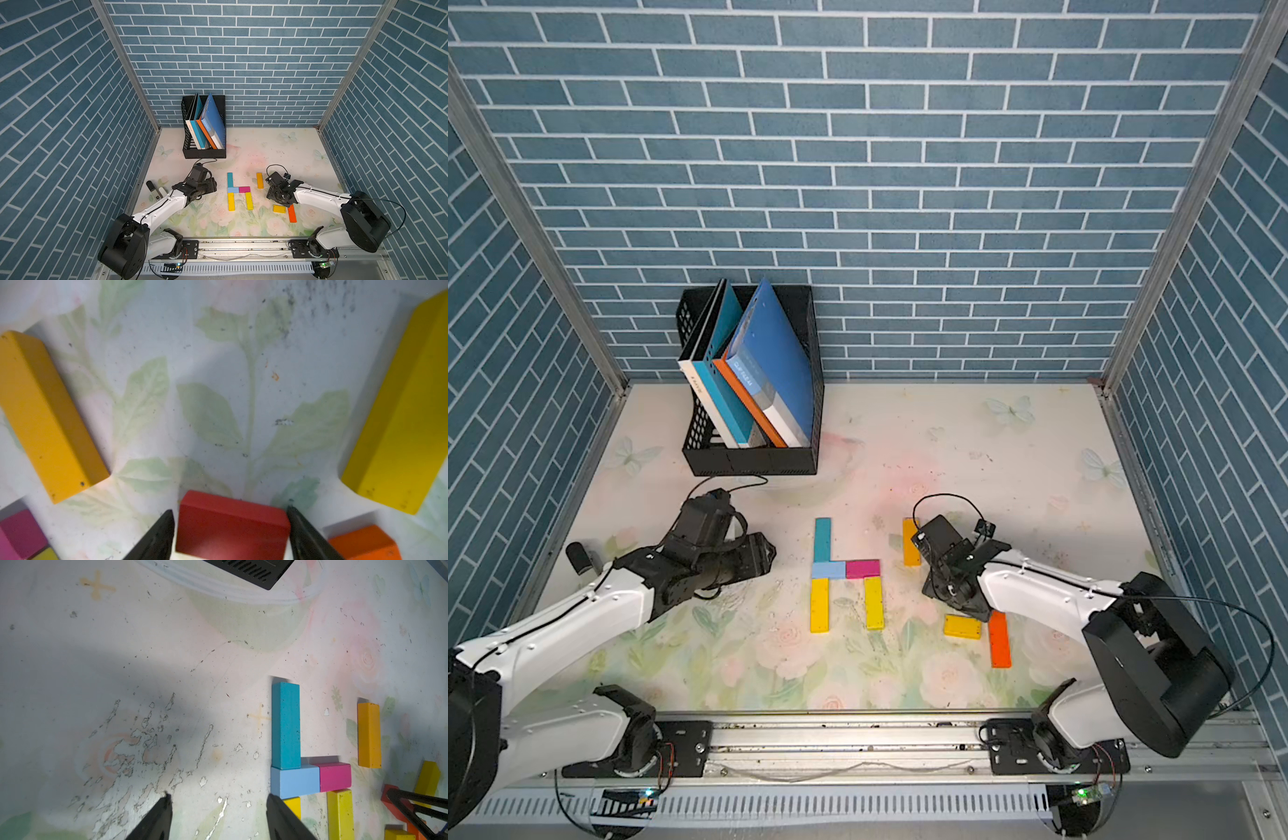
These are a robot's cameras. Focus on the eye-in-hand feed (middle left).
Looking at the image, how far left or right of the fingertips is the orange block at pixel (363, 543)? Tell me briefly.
Just about 7.0 centimetres right.
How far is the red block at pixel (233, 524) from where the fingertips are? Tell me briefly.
1.2 centimetres in a straight line.
